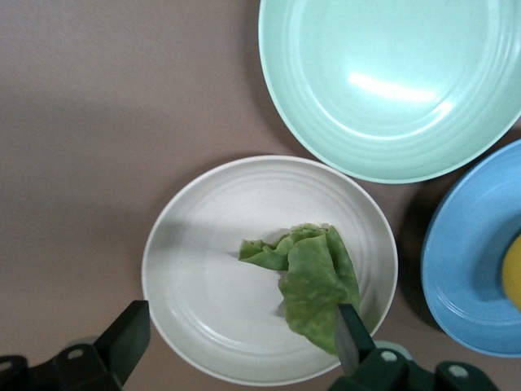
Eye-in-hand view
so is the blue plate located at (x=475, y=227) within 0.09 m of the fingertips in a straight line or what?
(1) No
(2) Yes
(1) No
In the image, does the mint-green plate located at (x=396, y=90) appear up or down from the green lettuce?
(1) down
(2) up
(2) up
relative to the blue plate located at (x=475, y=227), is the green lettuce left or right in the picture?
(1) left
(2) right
(1) left
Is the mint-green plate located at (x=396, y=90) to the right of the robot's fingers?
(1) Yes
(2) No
(1) Yes
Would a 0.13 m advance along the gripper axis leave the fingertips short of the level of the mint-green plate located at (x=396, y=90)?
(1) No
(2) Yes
(1) No
